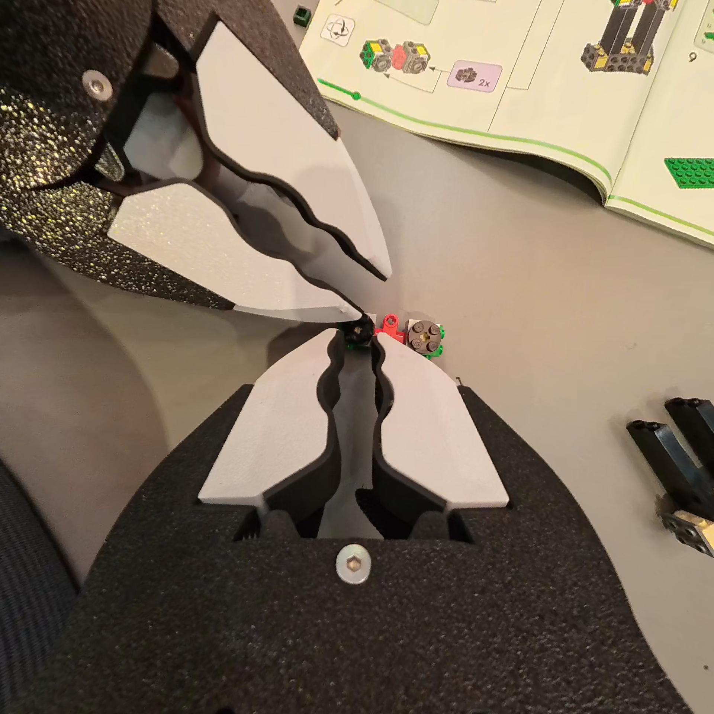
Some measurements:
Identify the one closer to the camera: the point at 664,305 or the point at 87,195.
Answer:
The point at 87,195
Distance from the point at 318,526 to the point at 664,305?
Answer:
0.224 metres
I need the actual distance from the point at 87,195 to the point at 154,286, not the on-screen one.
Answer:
0.028 metres
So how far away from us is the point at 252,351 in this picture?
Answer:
0.165 metres
